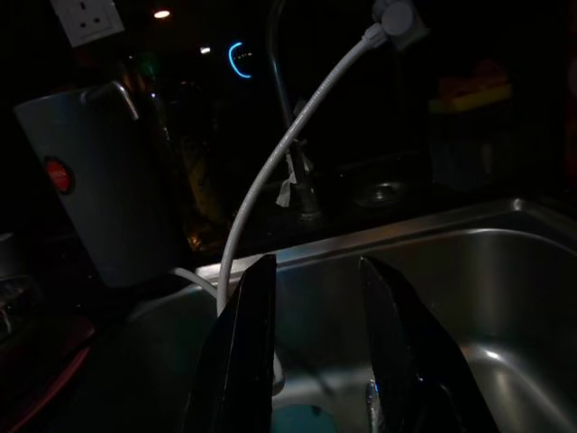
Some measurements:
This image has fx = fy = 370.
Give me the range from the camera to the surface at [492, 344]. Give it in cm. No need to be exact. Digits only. 45
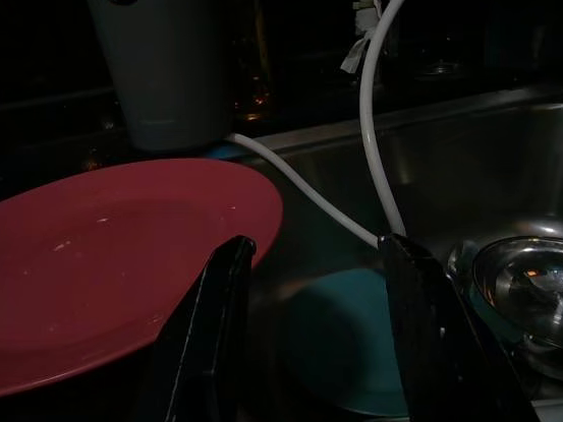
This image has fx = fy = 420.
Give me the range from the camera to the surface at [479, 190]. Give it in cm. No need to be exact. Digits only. 53
